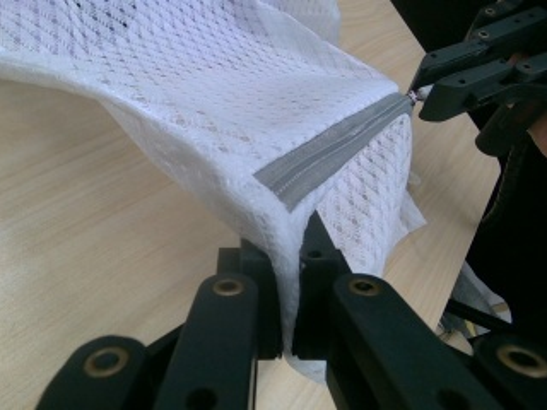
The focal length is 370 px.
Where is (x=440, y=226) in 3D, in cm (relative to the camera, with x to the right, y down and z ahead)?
(15.3, 2.0, 35.7)

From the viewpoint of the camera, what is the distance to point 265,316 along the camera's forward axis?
0.08 meters

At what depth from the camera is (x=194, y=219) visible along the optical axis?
19.0cm

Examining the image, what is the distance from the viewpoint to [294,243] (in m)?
0.09

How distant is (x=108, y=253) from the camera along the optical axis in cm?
15.6

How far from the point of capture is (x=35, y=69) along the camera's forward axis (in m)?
0.12

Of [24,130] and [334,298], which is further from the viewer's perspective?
[24,130]

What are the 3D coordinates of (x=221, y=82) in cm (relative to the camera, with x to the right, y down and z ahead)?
(-2.9, -6.7, 20.3)

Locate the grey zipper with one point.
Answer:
(330, 149)

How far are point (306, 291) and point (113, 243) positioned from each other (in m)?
0.11

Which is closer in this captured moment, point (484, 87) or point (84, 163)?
point (84, 163)

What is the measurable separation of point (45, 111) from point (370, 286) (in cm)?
16.1

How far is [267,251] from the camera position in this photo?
0.09 m

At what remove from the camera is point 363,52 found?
39.0 cm

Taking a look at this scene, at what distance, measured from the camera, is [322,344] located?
83mm

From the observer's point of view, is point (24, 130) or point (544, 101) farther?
point (544, 101)

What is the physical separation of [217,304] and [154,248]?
11.4cm

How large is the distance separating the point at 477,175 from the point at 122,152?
0.43m
